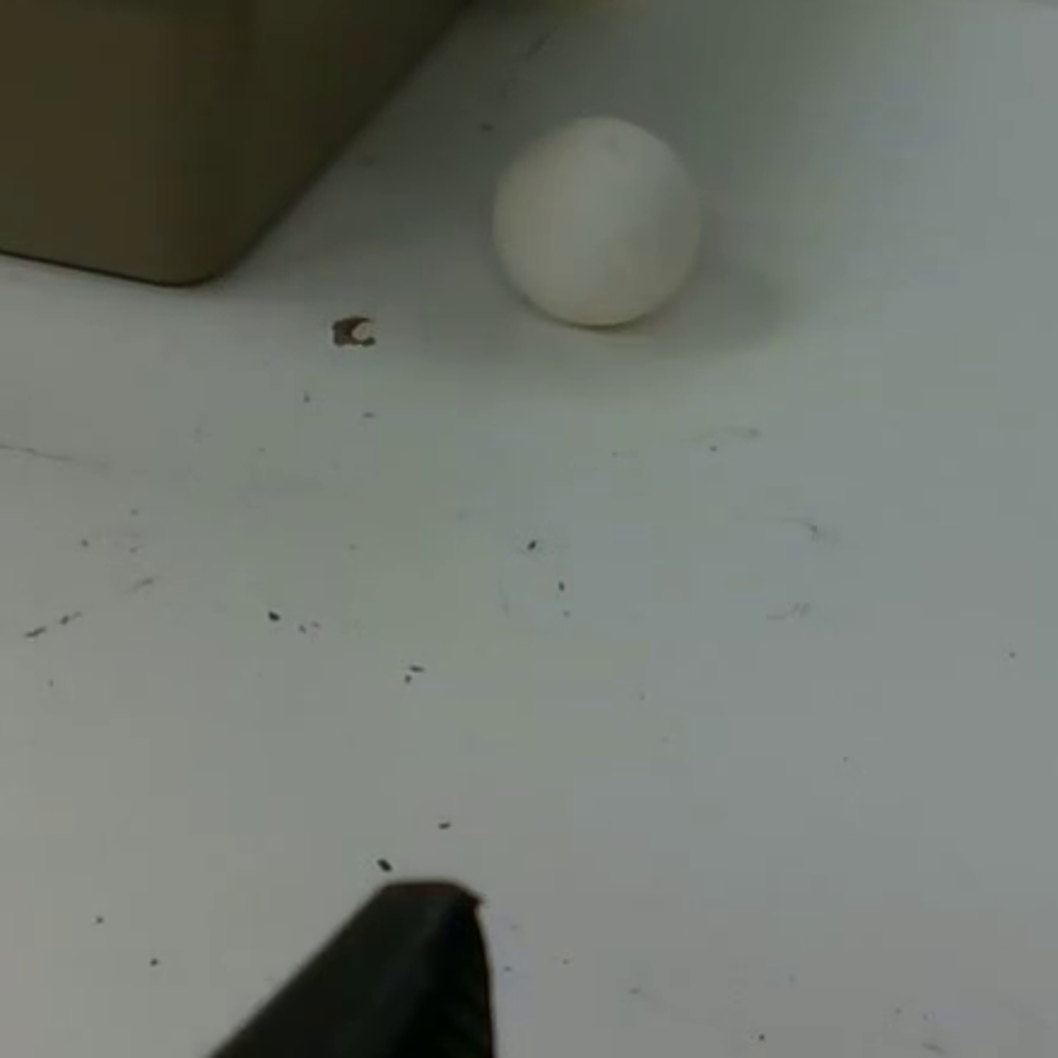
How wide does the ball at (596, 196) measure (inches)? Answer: 1.6 in
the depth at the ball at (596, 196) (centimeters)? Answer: 41.0 cm
